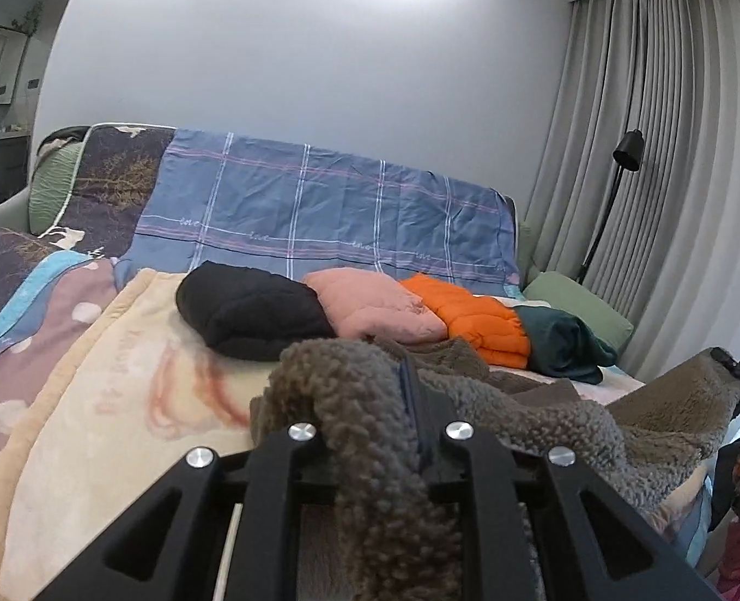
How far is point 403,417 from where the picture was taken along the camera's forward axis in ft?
0.288

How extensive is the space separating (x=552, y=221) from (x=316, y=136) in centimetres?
125.4

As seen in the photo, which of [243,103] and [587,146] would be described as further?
[587,146]

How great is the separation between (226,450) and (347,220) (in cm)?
97.4

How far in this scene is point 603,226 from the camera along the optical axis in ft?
4.169

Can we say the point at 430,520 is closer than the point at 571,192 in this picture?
Yes

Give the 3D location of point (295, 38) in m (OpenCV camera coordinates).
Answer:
(-0.311, -1.041, 1.012)

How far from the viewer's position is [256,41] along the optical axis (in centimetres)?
97.2

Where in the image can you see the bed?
(77,371)

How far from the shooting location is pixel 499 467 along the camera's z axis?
6.6 cm

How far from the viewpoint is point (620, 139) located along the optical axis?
1122mm

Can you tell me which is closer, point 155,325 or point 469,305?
point 155,325

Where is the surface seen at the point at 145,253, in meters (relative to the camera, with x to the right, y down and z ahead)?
(-0.685, -0.134, 0.847)

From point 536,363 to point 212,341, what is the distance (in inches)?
25.71

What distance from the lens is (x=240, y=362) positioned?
487 mm

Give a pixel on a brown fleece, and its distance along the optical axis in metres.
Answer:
[377, 426], 0.082 metres

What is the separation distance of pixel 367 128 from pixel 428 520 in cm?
140.2

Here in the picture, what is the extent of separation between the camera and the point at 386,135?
1280mm

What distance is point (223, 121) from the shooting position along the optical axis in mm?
1063
